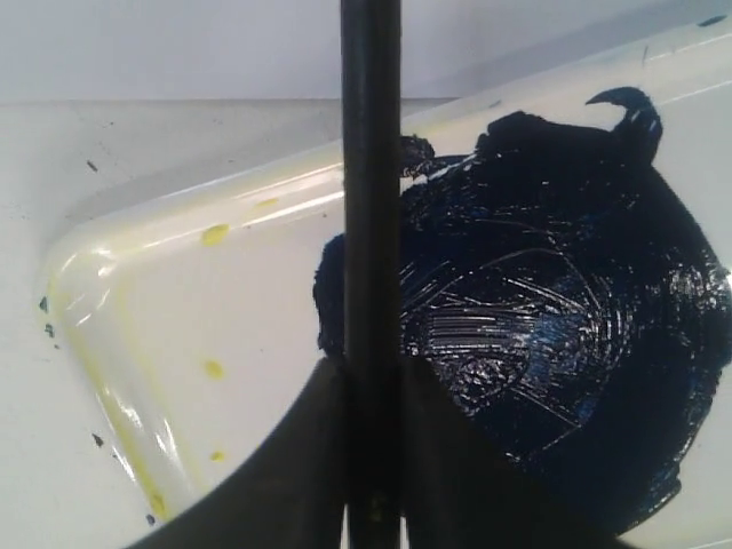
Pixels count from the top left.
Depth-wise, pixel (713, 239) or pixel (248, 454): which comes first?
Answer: pixel (713, 239)
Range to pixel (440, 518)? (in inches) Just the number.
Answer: 2.6
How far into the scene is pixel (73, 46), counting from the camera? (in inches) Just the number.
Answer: 6.4
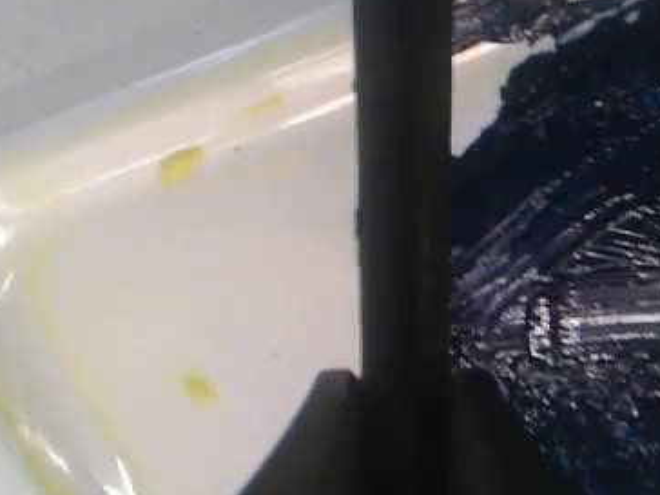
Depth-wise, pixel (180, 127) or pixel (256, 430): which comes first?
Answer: pixel (180, 127)
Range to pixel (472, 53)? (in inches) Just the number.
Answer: 5.6
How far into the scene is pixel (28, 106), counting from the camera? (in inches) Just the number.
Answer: 6.4
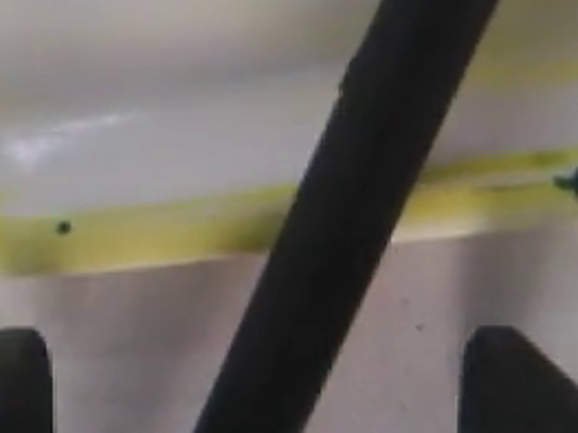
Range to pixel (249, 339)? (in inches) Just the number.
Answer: 4.7
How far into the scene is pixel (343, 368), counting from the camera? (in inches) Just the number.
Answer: 5.3
